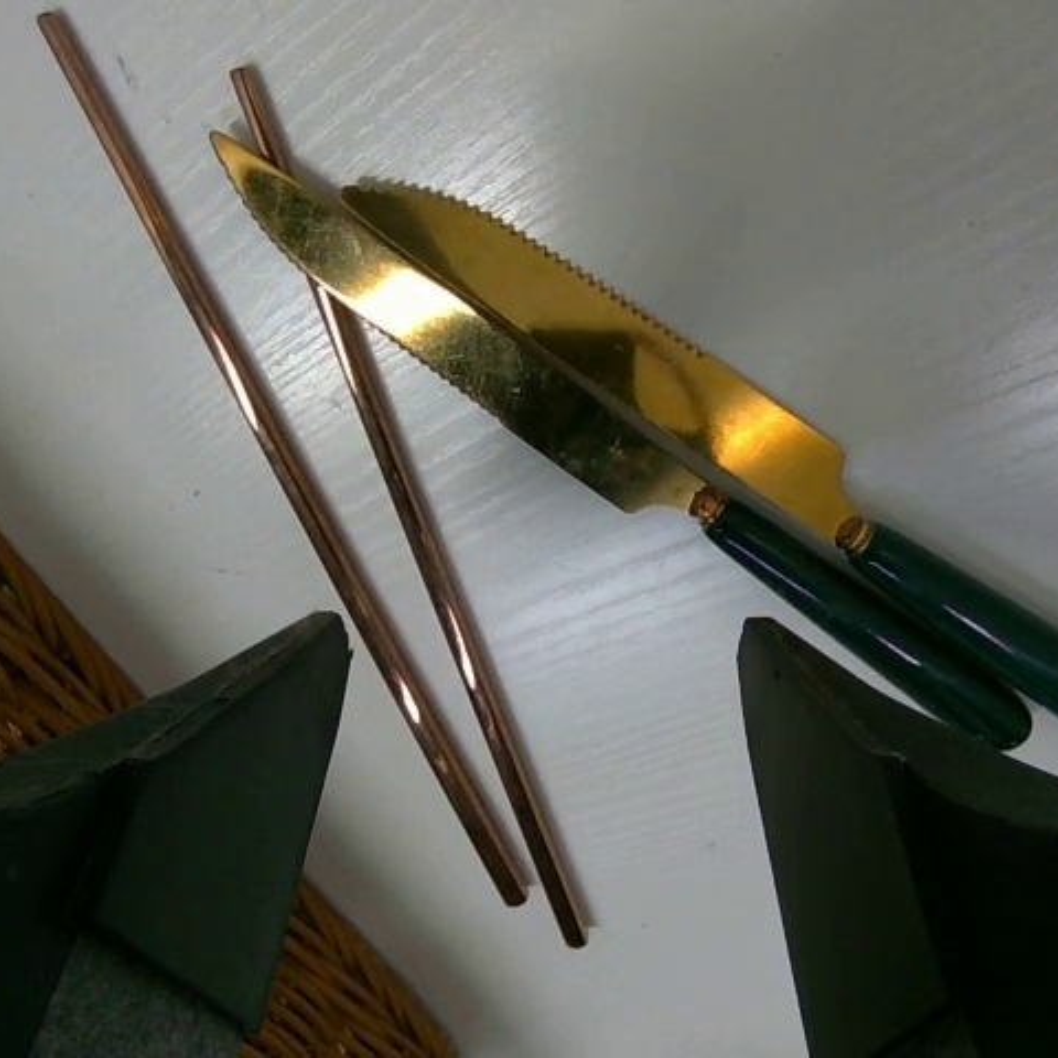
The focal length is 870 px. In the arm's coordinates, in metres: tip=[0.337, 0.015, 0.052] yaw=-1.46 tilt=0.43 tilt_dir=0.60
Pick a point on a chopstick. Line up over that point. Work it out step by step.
Chopstick: at (236, 364)
Where the gripper would land: (585, 527)
Error right in the image ≈ -0.074 m
Error up in the image ≈ 0.031 m
Image right, in the arm's axes = (cos(yaw), sin(yaw)) = (cos(-1.46), sin(-1.46)) = (0.111, -0.994)
Image up, in the arm's axes = (-sin(yaw), cos(yaw)) = (0.994, 0.111)
Move = error right · image right + error up · image up = -0.074 · (0.111, -0.994) + 0.031 · (0.994, 0.111) = (0.023, 0.077) m
Target = tip + move = (0.337, 0.015) + (0.023, 0.077) = (0.360, 0.092) m
Distance to move = √(0.023² + 0.077²) = 0.080 m
Already lined up (within 0.02 m)? 0.080 ≥ 0.02, so no
